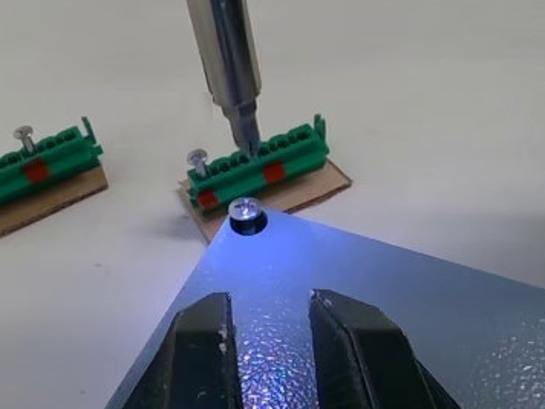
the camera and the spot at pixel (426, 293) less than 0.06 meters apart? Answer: no
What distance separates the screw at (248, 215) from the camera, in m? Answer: 0.124 meters
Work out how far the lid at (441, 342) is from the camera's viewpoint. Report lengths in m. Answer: 0.104 meters
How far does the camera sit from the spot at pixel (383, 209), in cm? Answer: 20.6 centimeters
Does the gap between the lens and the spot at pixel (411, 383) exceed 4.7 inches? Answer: no
